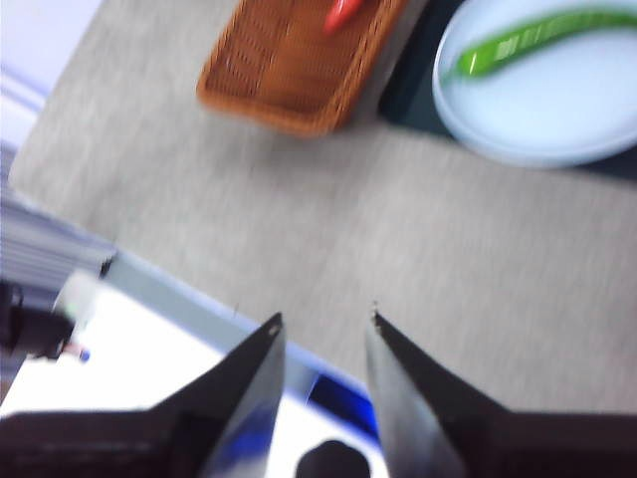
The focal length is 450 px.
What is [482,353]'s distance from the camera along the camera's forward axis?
0.34m

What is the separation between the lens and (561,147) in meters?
0.35

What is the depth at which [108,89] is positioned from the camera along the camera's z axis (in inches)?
26.62

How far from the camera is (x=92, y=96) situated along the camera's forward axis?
69.1 centimetres

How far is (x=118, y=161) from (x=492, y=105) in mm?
479

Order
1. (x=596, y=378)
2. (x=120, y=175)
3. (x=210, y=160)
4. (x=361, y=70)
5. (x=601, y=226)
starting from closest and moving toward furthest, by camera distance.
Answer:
(x=596, y=378)
(x=601, y=226)
(x=361, y=70)
(x=210, y=160)
(x=120, y=175)

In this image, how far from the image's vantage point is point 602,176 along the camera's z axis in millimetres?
335

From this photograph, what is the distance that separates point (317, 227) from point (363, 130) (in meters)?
0.11

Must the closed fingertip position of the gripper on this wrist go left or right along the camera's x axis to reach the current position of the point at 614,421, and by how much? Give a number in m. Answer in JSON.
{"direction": "right", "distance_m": 0.036}

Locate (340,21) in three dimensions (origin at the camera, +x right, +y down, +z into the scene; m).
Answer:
(0.015, -0.224, 0.468)

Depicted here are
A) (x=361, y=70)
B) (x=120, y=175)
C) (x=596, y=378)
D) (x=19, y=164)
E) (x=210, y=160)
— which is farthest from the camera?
(x=19, y=164)

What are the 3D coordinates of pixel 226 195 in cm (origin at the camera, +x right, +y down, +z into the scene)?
(-11.2, -4.7, 50.5)

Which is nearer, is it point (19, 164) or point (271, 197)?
point (271, 197)

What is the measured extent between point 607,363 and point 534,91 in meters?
0.22

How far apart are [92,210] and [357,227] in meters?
0.39

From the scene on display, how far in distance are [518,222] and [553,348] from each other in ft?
0.32

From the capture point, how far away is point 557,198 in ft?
1.14

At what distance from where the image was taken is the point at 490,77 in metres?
0.40

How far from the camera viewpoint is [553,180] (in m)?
0.35

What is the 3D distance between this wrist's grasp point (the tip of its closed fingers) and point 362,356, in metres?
0.27

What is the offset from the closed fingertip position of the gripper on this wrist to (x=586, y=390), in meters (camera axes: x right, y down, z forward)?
(0.174, 0.073, 0.179)

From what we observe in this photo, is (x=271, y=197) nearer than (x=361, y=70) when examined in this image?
No

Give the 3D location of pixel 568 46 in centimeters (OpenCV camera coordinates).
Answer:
(20.1, -15.9, 37.4)

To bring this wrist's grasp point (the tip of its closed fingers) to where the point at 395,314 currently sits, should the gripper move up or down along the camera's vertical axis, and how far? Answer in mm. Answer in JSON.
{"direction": "down", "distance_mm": 35}

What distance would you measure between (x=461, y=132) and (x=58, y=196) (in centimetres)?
57.3

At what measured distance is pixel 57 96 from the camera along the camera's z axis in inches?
29.05

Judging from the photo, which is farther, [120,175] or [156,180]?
[120,175]
